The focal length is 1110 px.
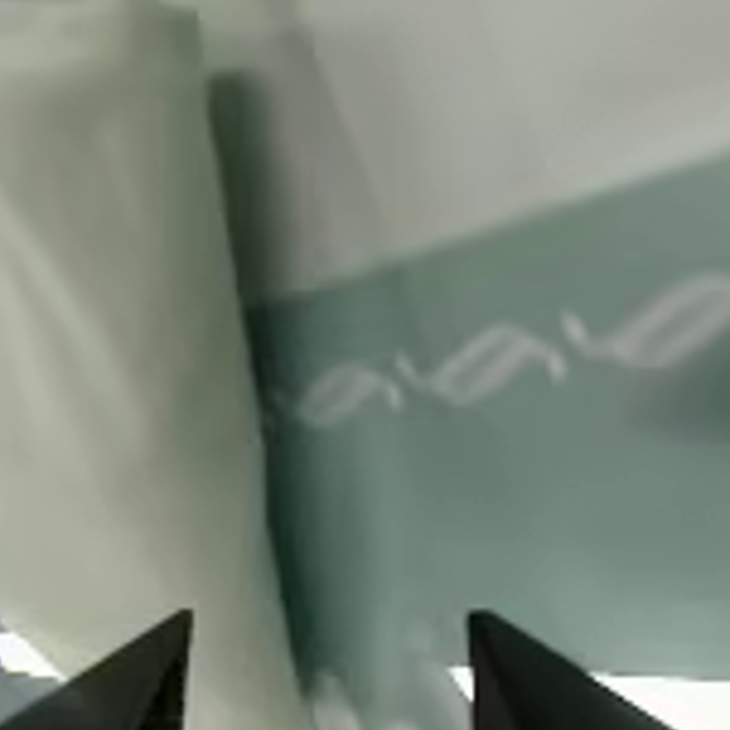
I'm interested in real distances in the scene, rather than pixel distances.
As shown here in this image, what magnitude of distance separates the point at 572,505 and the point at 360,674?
8.4 cm

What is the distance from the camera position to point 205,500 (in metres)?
0.218

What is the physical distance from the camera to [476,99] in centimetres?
16.2

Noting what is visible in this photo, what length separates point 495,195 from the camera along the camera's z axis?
16.5cm

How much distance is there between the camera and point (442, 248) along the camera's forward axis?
17.6 cm

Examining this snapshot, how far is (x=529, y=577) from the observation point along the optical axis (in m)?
0.189

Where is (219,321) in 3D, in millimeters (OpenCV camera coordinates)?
(-27, -8, 207)

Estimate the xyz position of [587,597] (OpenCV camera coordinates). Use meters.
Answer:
(0.036, 0.038, 0.181)

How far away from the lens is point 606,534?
173 mm

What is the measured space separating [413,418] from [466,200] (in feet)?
0.140

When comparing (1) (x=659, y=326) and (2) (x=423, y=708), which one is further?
(2) (x=423, y=708)

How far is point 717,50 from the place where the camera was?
13.7cm

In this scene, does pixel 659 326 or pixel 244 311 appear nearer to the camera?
pixel 659 326

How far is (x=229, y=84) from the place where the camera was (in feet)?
0.639

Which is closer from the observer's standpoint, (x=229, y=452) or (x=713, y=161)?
(x=713, y=161)

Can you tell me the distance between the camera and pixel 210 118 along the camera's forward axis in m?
0.202

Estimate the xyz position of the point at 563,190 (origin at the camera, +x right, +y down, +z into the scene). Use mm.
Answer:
(28, -24, 157)

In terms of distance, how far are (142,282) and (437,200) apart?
0.191 ft

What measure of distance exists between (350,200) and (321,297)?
22 mm

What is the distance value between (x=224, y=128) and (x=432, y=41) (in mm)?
51

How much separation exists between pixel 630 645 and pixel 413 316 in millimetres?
64
